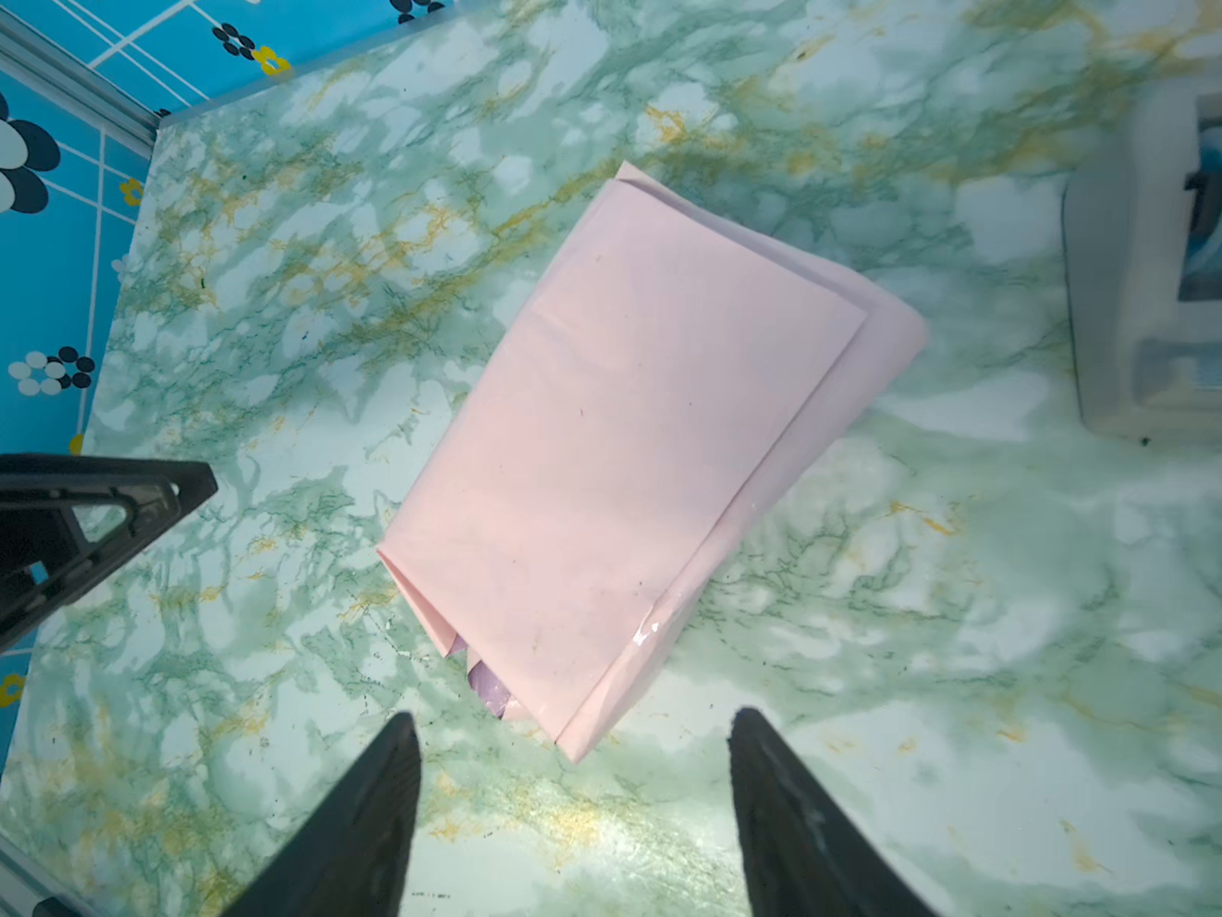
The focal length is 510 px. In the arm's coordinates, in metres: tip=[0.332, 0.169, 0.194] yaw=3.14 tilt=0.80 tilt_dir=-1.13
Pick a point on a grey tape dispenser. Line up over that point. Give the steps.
Grey tape dispenser: at (1139, 293)
Where the gripper would land: (714, 634)
Offset right in the image ≈ 0.167 m
Offset up in the image ≈ 0.121 m
Image right, in the arm's axes = (cos(yaw), sin(yaw)) = (cos(3.14), sin(3.14)) = (-1.000, 0.002)
Image up, in the arm's axes = (-sin(yaw), cos(yaw)) = (-0.002, -1.000)
Move = offset right · image right + offset up · image up = 0.167 · (-1.000, 0.002) + 0.121 · (-0.002, -1.000) = (-0.167, -0.121) m
Goal = tip + move = (0.332, 0.169) + (-0.167, -0.121) = (0.165, 0.048) m
Length of the move = √((-0.167)² + (-0.121)²) = 0.206 m
Already lined up (within 0.02 m)? 0.206 ≥ 0.02, so no
